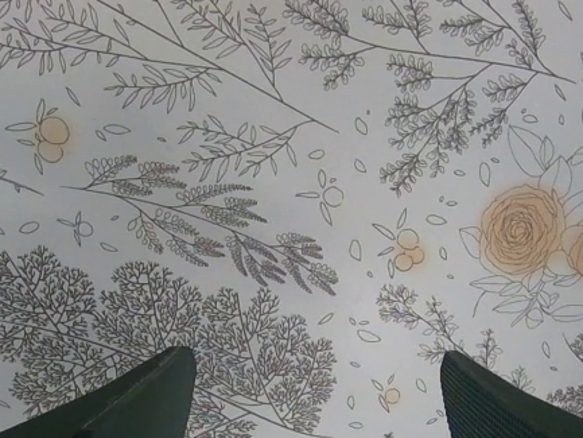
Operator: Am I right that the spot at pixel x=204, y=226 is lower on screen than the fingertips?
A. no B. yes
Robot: A
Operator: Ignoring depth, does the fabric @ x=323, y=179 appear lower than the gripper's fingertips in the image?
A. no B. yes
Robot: A
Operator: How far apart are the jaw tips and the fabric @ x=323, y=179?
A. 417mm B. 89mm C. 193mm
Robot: B
